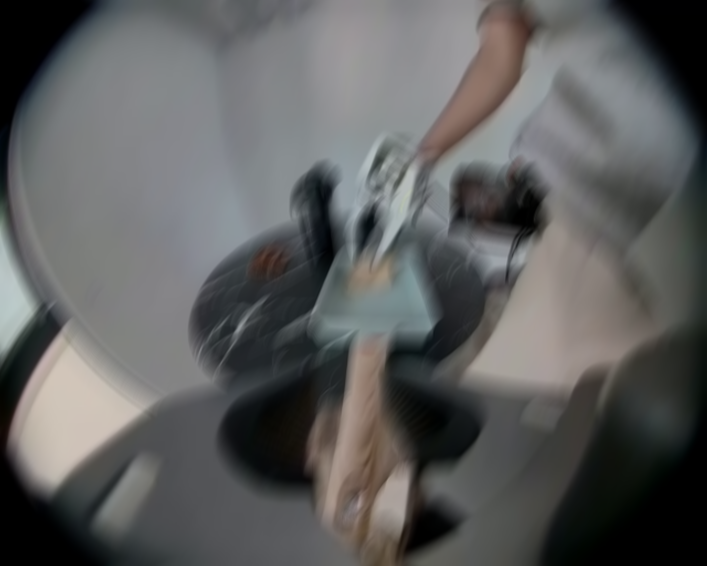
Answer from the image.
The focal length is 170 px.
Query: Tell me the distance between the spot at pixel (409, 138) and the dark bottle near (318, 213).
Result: 79.2 cm
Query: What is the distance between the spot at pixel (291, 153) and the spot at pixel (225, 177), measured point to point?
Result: 39.3 cm
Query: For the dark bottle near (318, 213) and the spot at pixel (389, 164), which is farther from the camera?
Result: the dark bottle near (318, 213)
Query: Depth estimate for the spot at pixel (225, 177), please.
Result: 70.8 cm
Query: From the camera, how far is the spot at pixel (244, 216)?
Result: 90.6 cm
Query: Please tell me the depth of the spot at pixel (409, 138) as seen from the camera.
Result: 70.0 cm
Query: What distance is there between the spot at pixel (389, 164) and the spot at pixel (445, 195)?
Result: 94.6 cm
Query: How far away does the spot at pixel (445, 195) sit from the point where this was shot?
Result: 87.8 cm
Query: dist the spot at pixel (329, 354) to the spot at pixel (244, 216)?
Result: 107.9 cm
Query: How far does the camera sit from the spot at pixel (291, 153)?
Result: 75.0 cm
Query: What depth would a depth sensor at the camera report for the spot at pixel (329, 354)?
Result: 21.3 cm
